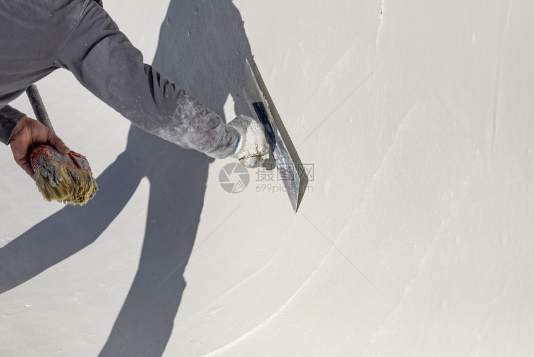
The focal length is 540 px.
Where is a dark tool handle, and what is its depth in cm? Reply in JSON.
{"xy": [38, 106], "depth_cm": 133.8}
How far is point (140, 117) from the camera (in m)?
1.08
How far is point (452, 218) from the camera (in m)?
1.08
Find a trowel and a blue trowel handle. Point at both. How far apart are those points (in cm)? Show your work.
Trowel: pixel (271, 135), depth ≈ 129.6 cm
Blue trowel handle: pixel (264, 123), depth ≈ 130.4 cm
Offset across the image ≈ 3.5 cm
Depth offset = 130.4 − 129.6 = 0.8 cm
Total distance = √(offset across the image² + depth offset²) = √(3.5² + 0.8²) = 3.6 cm
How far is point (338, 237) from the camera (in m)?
1.19
